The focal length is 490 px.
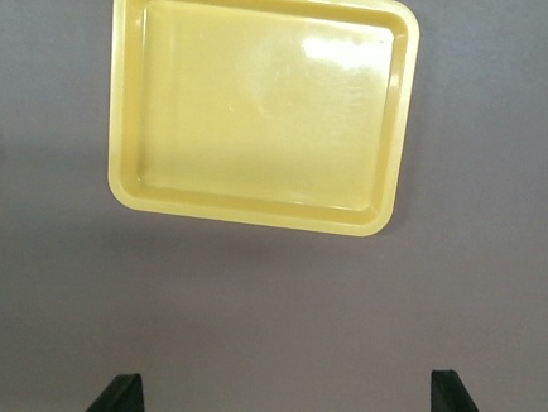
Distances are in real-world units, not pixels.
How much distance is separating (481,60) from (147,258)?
464mm

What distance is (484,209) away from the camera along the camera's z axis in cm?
56.3

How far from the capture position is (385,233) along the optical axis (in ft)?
1.916

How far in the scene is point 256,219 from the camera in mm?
574

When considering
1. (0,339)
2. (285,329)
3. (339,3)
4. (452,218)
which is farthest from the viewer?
(0,339)

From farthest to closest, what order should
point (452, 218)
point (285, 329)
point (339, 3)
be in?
point (285, 329) > point (452, 218) > point (339, 3)

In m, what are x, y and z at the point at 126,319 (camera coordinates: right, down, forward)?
(-0.188, 0.146, 0.650)

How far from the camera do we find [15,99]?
1.979 ft

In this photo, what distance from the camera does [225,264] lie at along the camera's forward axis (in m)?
0.617

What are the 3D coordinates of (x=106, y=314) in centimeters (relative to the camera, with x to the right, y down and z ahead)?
(-21.4, 13.9, 65.1)

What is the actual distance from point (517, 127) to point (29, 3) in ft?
1.883

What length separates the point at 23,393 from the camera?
693 millimetres

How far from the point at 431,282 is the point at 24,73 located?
545mm

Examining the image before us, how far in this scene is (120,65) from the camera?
0.556 metres

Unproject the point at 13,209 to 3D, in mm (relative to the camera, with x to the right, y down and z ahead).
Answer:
(-322, 4, 635)

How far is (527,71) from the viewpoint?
0.523 m

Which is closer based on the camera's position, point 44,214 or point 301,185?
point 301,185

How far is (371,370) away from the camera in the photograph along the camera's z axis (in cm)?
62.7

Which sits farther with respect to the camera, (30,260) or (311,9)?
(30,260)

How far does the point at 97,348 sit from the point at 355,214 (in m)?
0.382

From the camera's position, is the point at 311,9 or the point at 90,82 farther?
the point at 90,82

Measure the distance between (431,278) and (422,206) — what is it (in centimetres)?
9.3

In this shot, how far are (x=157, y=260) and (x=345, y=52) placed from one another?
0.341m
